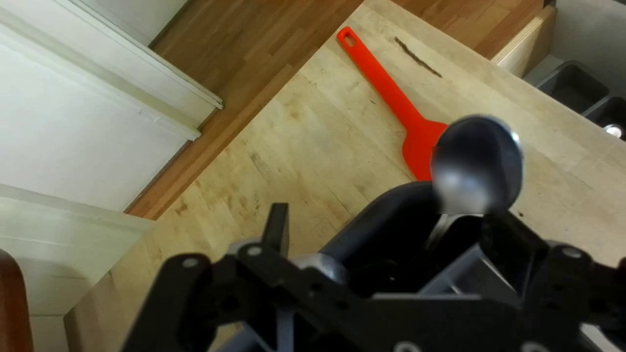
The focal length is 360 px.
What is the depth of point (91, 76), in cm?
141.5
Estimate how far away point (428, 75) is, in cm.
38.4
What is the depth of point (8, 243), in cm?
65.2
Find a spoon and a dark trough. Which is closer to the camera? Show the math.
Spoon: pixel (482, 161), depth ~ 15.3 cm
Dark trough: pixel (381, 215), depth ~ 20.6 cm
Comparison: 15.3 < 20.6
Closer: spoon
